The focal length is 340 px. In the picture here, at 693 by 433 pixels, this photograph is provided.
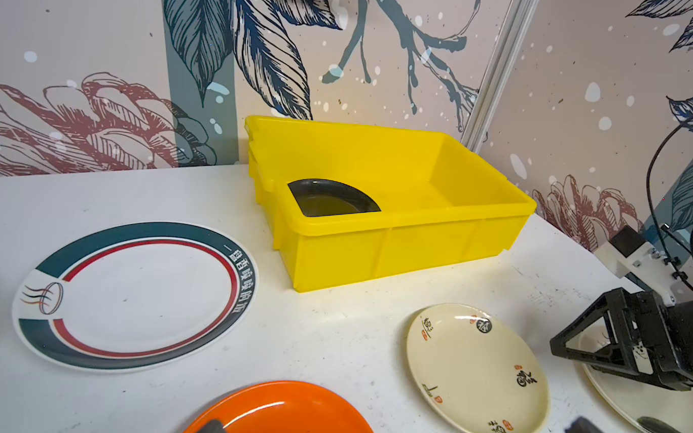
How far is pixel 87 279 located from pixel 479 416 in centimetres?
38.0

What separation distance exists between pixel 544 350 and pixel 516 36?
2.118 feet

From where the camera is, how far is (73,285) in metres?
0.340

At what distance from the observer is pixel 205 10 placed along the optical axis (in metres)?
0.492

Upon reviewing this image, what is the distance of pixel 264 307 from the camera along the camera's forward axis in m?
0.363

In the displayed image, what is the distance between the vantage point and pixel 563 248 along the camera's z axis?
22.93 inches

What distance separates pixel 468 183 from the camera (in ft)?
1.900

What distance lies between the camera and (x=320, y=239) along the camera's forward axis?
0.346 m

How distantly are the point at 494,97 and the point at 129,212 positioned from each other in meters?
0.754

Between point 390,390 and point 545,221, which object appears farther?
point 545,221

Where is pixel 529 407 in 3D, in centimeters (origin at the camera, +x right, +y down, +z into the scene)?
(18.0, 17.6, 30.6)

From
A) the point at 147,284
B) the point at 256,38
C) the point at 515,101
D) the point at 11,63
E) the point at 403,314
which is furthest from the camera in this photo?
the point at 515,101

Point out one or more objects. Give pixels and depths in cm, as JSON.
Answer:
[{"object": "yellow plastic bin", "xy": [416, 253], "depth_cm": 42.6}]

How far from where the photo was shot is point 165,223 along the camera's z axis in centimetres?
41.6

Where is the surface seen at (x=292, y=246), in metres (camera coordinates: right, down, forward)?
(-0.052, 0.029, 0.357)

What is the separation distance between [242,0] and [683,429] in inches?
28.59

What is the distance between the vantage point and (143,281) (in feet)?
1.175
